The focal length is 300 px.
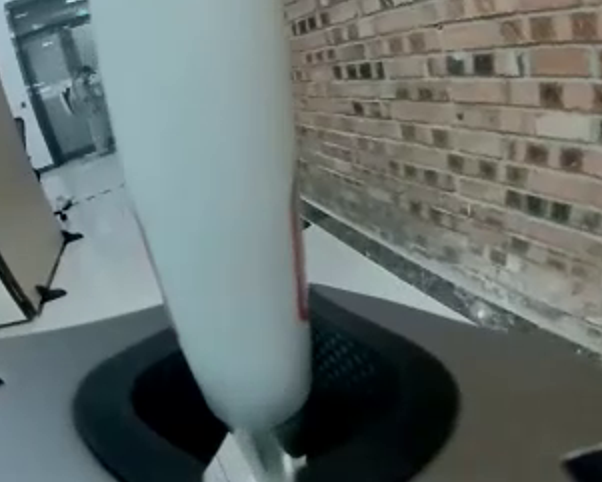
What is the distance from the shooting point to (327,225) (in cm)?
144.2

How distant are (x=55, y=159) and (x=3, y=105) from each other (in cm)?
404.5

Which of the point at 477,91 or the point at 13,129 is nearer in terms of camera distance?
the point at 477,91

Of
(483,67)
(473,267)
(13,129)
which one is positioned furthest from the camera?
(13,129)

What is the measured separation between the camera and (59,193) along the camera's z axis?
295.6 centimetres

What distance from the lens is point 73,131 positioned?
4.28 meters

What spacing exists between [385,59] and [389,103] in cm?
12.4

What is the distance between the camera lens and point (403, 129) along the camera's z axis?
2.519 feet

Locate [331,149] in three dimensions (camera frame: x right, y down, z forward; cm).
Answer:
(11.8, -34.3, 111.1)

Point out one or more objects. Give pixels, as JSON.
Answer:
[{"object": "white handle", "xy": [189, 27]}]

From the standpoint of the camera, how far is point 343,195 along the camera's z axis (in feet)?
3.97

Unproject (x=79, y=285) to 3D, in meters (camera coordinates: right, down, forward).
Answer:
(-1.174, 0.315, 1.460)

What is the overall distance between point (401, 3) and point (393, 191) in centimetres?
56.2

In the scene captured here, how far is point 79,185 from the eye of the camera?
10.113 ft

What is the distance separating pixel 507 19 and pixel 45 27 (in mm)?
6398

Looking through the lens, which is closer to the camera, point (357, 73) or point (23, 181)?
point (357, 73)

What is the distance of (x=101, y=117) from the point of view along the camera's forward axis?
4.20 meters

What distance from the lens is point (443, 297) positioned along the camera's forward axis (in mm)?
977
